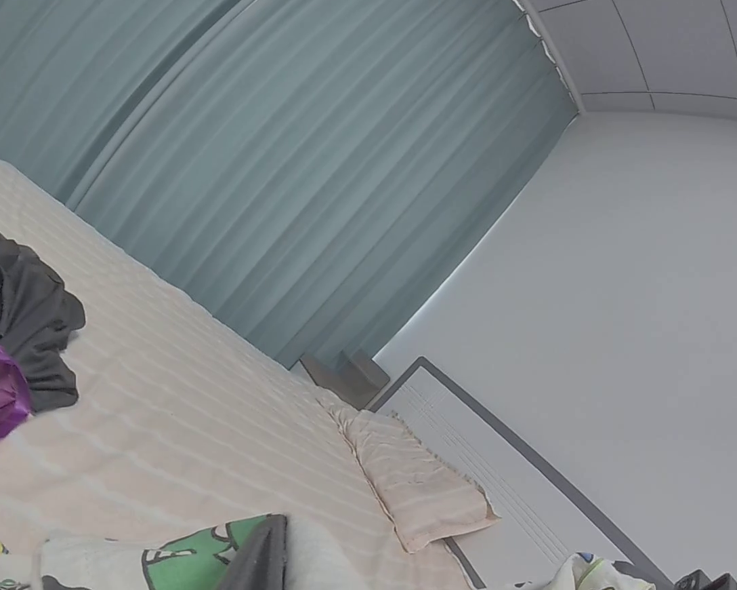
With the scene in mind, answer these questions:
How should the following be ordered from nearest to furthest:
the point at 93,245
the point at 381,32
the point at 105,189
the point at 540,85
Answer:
the point at 93,245
the point at 105,189
the point at 381,32
the point at 540,85

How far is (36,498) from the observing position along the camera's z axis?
206 millimetres

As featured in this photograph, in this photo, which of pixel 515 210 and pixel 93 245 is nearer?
pixel 93 245

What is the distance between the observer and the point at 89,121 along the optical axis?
3.516ft

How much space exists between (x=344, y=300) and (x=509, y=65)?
1691mm

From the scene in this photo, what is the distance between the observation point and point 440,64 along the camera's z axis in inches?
66.56

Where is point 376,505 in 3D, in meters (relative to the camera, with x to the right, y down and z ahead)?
(0.046, 0.596, 0.904)

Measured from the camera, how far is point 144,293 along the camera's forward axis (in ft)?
2.94

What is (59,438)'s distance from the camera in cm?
28.8

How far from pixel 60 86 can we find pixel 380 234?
5.326 ft

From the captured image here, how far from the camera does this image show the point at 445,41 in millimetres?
1669

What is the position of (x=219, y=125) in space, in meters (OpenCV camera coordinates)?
(-0.591, -0.734, 1.330)

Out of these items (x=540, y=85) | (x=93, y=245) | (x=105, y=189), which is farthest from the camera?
(x=540, y=85)

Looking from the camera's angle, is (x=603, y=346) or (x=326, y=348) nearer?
(x=603, y=346)

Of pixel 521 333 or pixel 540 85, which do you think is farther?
pixel 540 85

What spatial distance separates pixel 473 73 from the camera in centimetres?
178.7

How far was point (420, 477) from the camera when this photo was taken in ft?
3.61

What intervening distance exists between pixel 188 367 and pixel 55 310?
41.4 centimetres

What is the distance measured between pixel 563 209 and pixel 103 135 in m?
2.22

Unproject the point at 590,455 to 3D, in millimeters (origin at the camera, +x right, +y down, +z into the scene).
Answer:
(750, 485, 1006)

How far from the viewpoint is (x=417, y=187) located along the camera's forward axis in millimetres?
1839

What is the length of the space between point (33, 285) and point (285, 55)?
56.83 inches

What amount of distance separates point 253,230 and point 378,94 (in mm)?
882
